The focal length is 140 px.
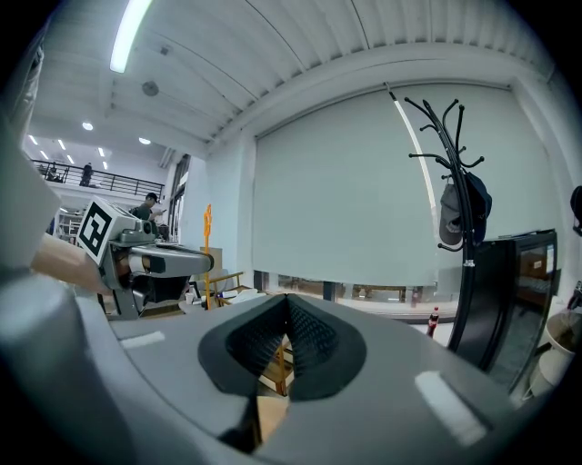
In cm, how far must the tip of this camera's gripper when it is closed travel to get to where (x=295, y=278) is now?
136.3

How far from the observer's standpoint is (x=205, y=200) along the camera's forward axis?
6.653ft

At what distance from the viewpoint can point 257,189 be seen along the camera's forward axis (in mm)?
1595

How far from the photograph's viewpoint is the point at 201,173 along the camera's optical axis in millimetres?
2284

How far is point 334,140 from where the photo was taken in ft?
3.612

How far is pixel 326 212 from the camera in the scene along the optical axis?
1.108 meters

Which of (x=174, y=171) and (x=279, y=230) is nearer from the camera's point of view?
(x=279, y=230)

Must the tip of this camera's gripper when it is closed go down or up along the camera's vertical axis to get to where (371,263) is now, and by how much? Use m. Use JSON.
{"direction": "down", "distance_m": 0.213}

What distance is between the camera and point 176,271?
0.129 m

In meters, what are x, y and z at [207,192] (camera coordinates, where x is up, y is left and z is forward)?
(0.563, 1.298, 1.997)

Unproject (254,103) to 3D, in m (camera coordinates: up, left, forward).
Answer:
(1.613, 0.443, 1.395)

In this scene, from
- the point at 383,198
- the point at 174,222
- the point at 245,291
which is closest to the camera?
the point at 383,198

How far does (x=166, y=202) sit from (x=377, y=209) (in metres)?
7.442

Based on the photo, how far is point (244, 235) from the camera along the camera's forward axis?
4.945 feet

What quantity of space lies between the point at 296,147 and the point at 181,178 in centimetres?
527.8

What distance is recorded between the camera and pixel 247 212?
1.564 metres

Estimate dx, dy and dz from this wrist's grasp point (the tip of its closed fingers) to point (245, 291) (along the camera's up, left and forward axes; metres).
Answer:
(-0.449, 0.325, 0.866)

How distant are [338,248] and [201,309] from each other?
52.33 inches

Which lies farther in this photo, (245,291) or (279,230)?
(279,230)

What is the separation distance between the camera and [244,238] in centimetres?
150.5

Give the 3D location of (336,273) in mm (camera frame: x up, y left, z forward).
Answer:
(-372, -377, 1021)

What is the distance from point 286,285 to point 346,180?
3.944 ft

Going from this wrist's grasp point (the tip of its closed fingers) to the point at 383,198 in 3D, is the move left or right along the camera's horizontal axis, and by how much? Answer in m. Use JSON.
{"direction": "right", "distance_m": 0.693}

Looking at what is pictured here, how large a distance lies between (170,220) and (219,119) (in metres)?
4.877

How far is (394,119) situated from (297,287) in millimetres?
1809

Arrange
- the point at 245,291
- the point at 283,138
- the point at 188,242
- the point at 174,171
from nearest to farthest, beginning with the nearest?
1. the point at 245,291
2. the point at 283,138
3. the point at 188,242
4. the point at 174,171
